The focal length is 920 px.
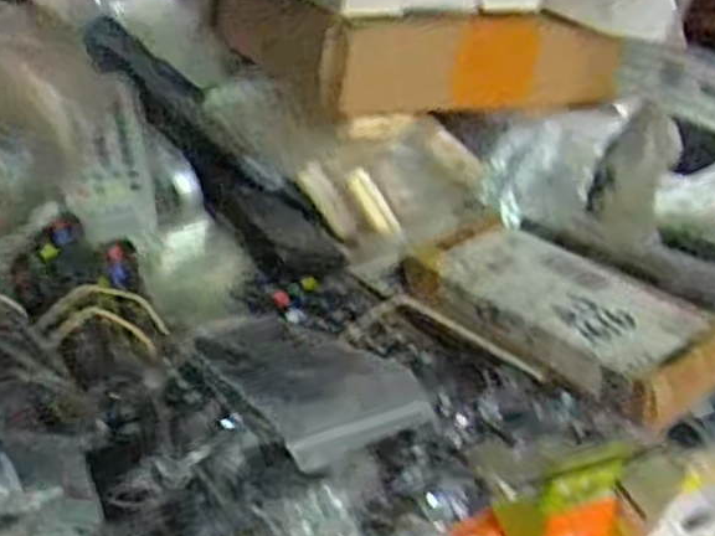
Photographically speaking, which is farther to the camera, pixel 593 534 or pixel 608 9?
pixel 593 534

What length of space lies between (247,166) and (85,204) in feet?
0.365

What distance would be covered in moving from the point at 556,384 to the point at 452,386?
0.185ft

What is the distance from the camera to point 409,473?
0.434m

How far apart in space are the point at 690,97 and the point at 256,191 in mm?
333

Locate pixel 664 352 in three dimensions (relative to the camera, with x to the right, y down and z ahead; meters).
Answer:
(0.137, 0.037, 0.460)

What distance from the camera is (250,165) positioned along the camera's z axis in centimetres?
54.4

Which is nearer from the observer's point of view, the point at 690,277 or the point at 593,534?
the point at 690,277

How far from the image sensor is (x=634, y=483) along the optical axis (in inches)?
28.33

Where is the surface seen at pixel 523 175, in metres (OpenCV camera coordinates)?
(0.104, -0.061, 0.623)

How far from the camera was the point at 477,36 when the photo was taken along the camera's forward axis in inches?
23.09

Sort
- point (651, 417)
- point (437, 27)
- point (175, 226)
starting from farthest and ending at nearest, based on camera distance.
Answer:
point (437, 27) > point (175, 226) > point (651, 417)

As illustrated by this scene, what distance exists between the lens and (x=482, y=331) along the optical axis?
1.696ft

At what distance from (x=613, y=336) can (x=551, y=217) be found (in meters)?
0.159

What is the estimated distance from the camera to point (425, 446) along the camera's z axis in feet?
1.422

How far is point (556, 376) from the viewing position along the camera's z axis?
490mm

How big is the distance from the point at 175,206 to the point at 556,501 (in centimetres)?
37.2

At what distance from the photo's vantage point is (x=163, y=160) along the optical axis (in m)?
0.507

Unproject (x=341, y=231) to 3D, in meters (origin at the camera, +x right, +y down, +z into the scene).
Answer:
(-0.011, -0.023, 0.563)

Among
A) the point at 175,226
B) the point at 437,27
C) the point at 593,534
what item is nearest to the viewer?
the point at 175,226

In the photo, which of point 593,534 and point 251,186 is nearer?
point 251,186

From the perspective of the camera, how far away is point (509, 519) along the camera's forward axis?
2.464 feet

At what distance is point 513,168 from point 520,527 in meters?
0.288
